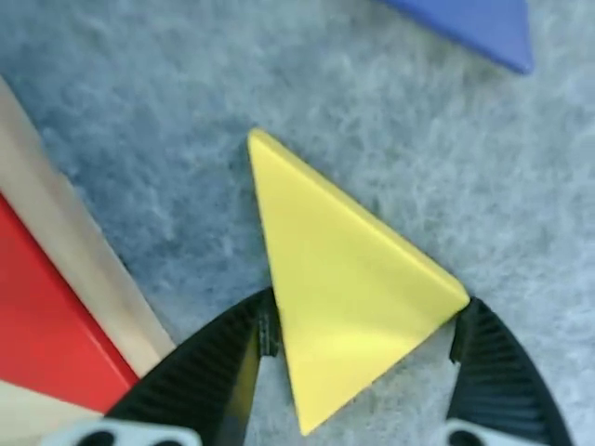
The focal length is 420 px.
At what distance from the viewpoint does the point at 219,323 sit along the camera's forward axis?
0.329ft

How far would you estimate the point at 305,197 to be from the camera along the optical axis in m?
0.096

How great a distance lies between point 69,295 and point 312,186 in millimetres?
68

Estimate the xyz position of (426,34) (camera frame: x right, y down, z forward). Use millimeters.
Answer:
(24, -38, 85)

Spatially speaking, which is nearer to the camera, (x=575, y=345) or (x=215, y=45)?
(x=215, y=45)

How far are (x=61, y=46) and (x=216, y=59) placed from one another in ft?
0.105

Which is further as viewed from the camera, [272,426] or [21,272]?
[272,426]

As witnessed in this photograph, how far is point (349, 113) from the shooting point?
0.093 meters

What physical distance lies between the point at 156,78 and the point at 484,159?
0.247 ft

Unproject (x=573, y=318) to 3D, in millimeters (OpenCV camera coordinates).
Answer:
(74, 27, 118)

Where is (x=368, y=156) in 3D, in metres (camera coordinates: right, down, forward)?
(0.014, -0.016, 0.097)

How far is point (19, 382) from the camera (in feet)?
0.395

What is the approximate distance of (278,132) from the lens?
0.312 feet

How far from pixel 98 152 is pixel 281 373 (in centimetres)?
8.1

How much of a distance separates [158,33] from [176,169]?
29mm

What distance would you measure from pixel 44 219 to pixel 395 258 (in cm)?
8.3

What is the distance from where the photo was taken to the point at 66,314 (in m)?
0.108

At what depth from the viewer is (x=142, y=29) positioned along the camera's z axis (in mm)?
86

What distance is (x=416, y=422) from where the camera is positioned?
140 millimetres

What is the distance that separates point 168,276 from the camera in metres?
0.114

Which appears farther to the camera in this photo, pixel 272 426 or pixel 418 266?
pixel 272 426
